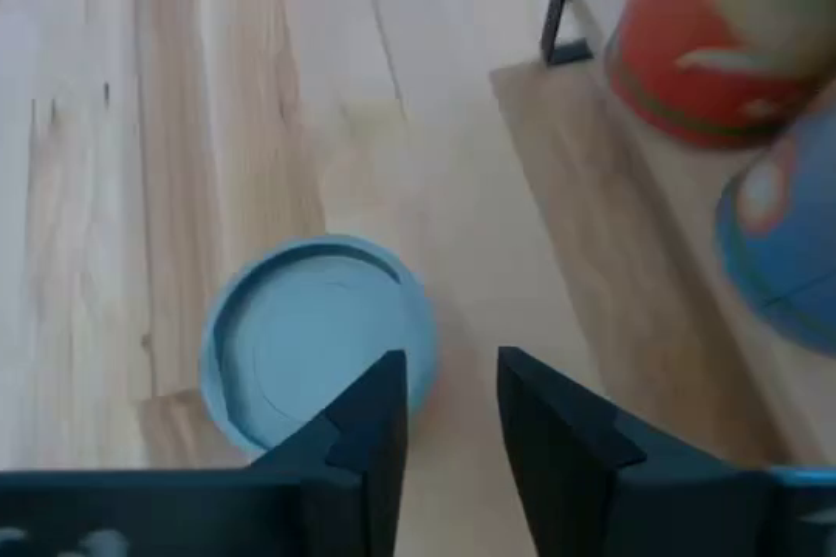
Which way should the camera pan to push the orange can at pixel (694, 62) out of the frame as quickly as possible: right or left? left
Is a rightward sweep from the image centre the one that risks meeting the blue can at pixel (818, 231)? yes
Which vertical edge of the frame is the closest one to the blue can at pixel (818, 231), left or right? right
